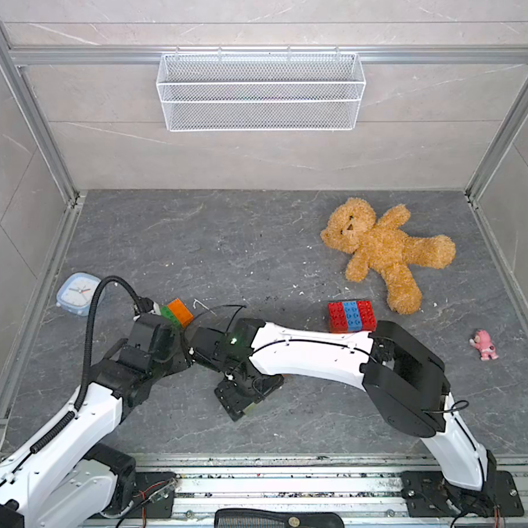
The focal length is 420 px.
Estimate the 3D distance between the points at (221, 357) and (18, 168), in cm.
75.6
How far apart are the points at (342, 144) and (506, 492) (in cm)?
82.6
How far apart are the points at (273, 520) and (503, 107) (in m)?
1.04
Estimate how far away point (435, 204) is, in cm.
121.0
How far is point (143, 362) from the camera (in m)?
0.65
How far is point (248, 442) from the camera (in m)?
0.81
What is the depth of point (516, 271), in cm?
111.4
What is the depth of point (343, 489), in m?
0.77
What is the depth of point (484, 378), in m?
0.89
